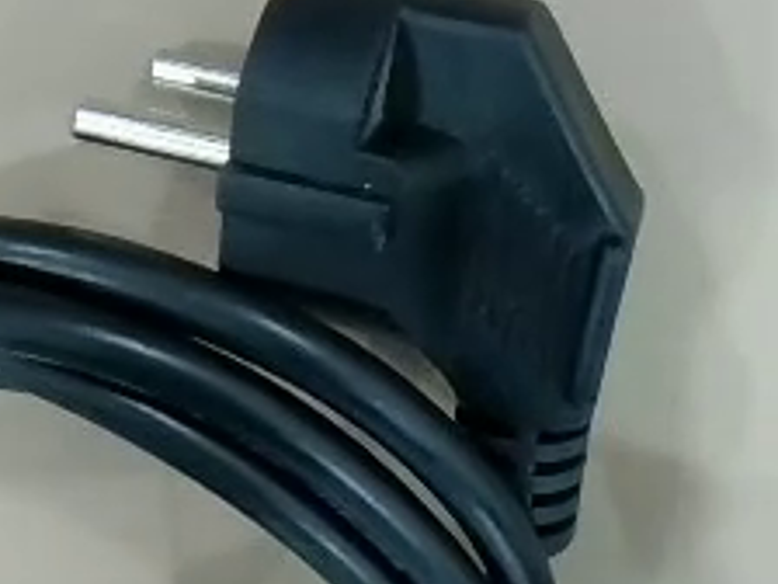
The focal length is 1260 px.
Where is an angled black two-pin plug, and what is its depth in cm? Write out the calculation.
Pixel: (421, 165)
Opposite edges: (341, 305), (563, 43)
Size in the image = √((563 - 341)² + (305 - 43)²) = 343 px
Physical size ≈ 3.2 cm
Distance = focal length × physical size / size in the image = 1260 × 3.2 / 343 = 11.8 cm
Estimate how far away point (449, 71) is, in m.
0.109
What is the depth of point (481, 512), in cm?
12.3
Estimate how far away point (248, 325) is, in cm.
11.6
